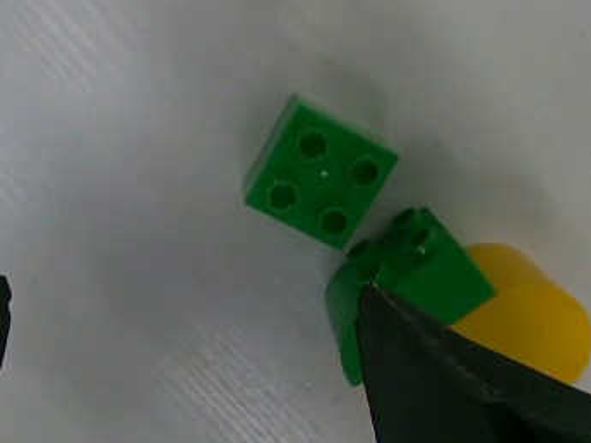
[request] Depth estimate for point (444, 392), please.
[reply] It's about 9.8 cm away.
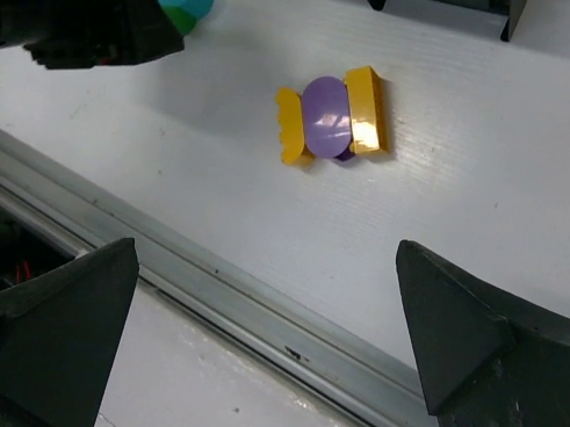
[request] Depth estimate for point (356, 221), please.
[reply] It's about 36.6 cm away.
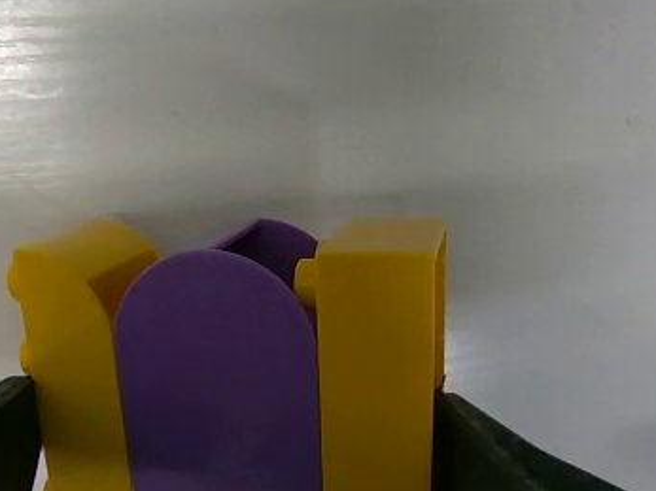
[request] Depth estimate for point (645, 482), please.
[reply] It's about 23.3 cm away.
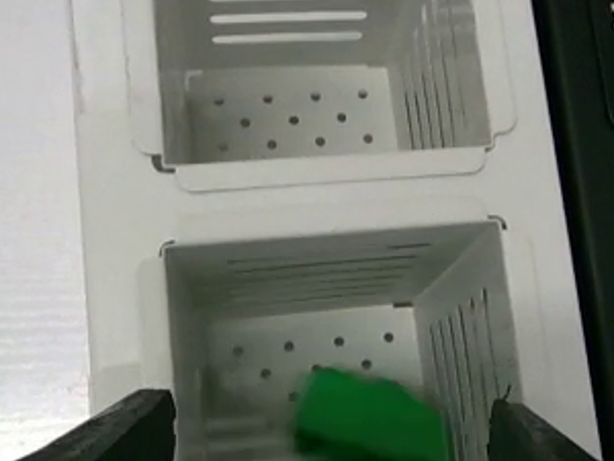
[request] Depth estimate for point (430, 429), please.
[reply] It's about 25.2 cm away.
